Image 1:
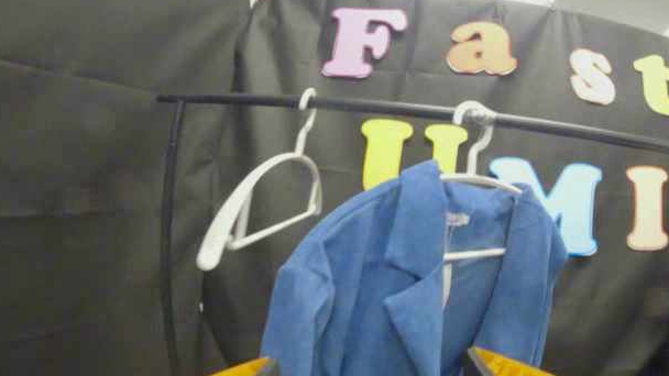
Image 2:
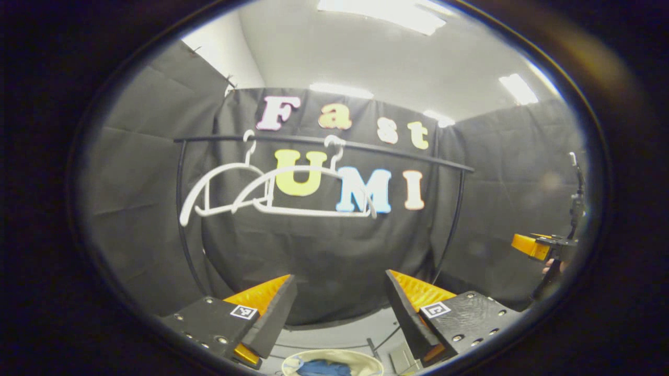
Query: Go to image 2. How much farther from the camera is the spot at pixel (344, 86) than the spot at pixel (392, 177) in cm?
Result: 181.4 centimeters.
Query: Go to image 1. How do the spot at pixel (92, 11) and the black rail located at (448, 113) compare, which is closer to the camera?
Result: The black rail located at (448, 113).
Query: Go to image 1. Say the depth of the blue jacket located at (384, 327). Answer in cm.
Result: 35.3 centimeters.
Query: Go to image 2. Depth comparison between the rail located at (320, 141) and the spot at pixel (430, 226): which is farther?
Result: The spot at pixel (430, 226).
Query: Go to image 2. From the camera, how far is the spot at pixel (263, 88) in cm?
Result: 102.9 centimeters.
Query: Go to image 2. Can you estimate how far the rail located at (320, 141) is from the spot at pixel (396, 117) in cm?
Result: 101.2 centimeters.
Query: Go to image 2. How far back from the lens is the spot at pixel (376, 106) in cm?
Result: 114.5 centimeters.
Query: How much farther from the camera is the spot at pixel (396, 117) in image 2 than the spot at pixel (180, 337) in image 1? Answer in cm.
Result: 15.0 centimeters.
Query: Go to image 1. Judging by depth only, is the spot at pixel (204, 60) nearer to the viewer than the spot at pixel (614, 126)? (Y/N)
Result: N.
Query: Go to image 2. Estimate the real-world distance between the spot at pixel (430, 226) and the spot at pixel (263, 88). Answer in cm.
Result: 181.4 centimeters.
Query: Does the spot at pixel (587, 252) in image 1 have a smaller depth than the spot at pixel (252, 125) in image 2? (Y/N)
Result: Y.
